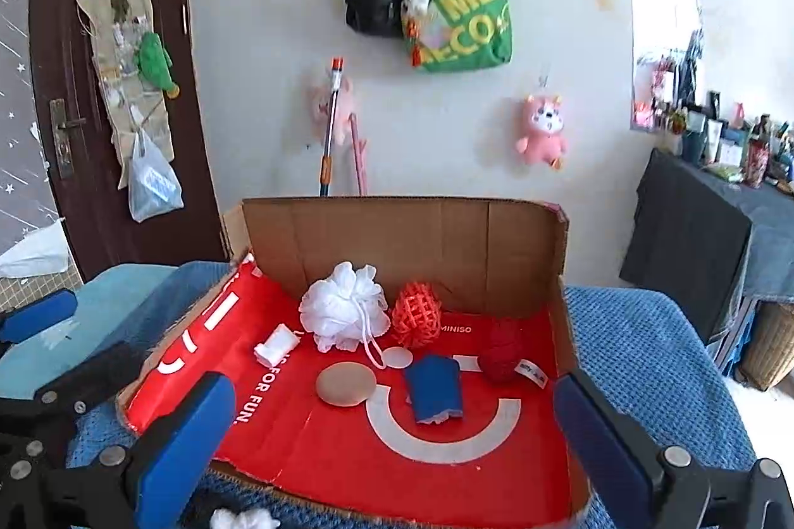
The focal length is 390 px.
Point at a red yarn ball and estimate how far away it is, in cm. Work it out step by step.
Location: (503, 349)
Endpoints: (477, 364), (517, 364)
Span in the image = 517 - 477 = 40 px
Physical span ≈ 3.7 cm
Distance = focal length × physical span / span in the image = 390 × 3.7 / 40 = 36.1 cm
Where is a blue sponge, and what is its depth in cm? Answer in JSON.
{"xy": [435, 387], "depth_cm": 32.5}
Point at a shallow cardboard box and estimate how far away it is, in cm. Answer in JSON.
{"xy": [557, 267], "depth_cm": 36.1}
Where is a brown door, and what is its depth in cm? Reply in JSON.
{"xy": [95, 78], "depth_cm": 91.5}
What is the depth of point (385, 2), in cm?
98.8
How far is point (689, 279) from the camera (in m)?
0.847
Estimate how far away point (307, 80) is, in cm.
133.7
